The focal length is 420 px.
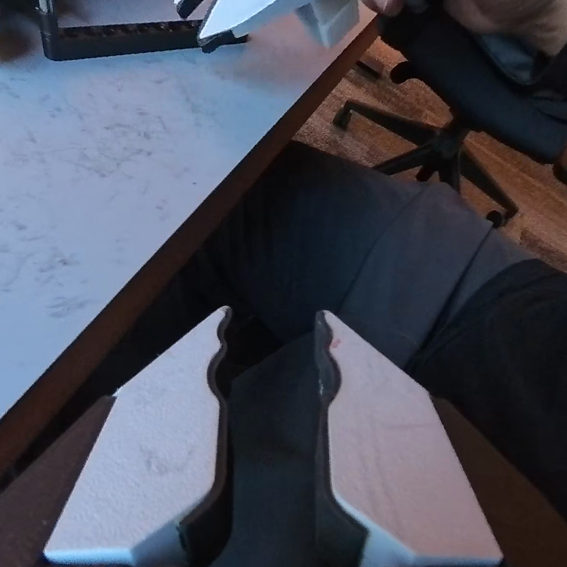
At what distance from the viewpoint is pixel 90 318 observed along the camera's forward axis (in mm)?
125

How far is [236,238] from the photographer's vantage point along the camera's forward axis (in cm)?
33.9

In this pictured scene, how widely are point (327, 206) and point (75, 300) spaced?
24.9 centimetres

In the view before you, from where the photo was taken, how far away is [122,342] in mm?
161

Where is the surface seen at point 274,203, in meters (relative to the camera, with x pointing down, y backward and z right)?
(-0.058, -0.346, -0.008)

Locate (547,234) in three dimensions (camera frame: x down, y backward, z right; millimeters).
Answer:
(-153, -1561, 936)

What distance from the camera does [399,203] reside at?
364mm

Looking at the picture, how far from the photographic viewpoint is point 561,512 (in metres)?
0.14

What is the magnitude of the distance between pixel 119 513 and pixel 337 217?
0.988ft

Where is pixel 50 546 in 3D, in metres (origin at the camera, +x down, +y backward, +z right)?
(0.040, -0.057, -0.036)

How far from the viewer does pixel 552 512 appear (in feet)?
0.21

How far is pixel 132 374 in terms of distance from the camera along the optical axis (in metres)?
0.17

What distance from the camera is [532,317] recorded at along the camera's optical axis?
0.23 metres

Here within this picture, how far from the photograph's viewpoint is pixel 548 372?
0.19 metres

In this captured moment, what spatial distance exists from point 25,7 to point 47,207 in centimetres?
10.9
